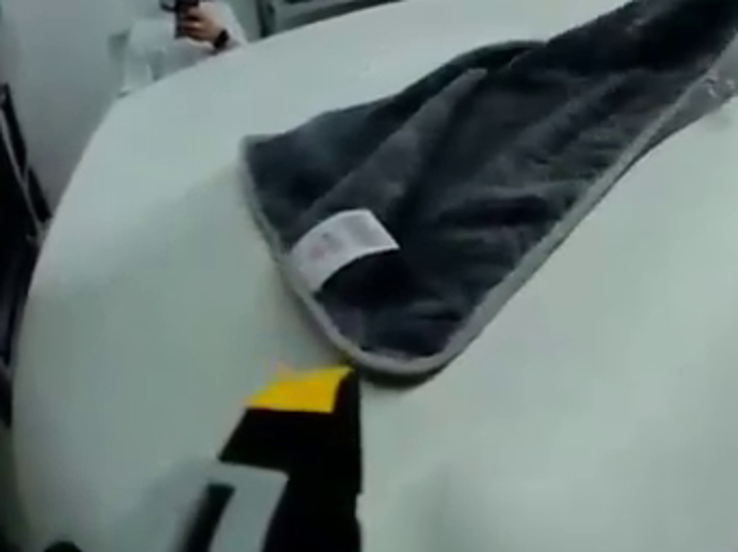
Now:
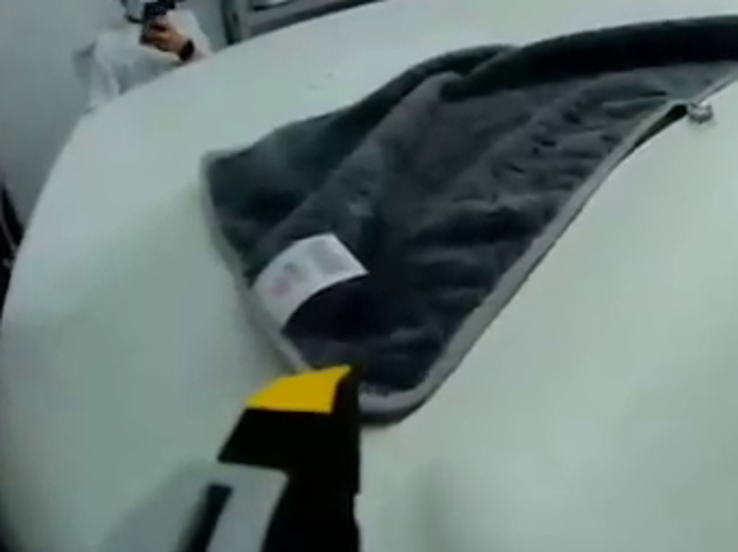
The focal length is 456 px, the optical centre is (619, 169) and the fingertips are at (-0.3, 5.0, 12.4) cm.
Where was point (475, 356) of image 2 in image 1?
[493, 329]
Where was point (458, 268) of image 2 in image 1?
[482, 247]
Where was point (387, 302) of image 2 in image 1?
[414, 275]
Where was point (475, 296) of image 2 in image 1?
[497, 273]
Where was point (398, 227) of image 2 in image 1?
[428, 207]
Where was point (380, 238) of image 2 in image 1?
[411, 216]
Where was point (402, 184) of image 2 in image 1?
[434, 168]
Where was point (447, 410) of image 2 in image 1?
[463, 384]
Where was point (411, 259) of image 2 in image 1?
[438, 237]
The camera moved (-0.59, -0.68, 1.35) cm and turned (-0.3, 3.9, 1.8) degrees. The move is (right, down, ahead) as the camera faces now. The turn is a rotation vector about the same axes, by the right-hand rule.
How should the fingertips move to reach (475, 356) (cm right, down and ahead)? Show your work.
Same point in image 1: (493, 329)
Lens distortion: too large to triangulate
Depth by eye ≈ 17.5 cm
Right of the camera ≈ -6.1 cm
Down from the camera ≈ 7.9 cm
From the fingertips = (right, down, depth) - fingertips = (-6.1, 7.9, 17.5) - (-0.3, 5.0, 12.4) = (-5.8, 2.9, 5.1) cm
Between the fingers? no
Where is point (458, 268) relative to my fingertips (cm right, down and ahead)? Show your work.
Same point in image 1: (482, 247)
Lens distortion: too large to triangulate
Depth by eye ≈ 20.3 cm
Right of the camera ≈ -7.6 cm
Down from the camera ≈ 4.7 cm
From the fingertips = (right, down, depth) - fingertips = (-7.6, 4.7, 20.3) - (-0.3, 5.0, 12.4) = (-7.3, -0.3, 7.9) cm
Between the fingers? no
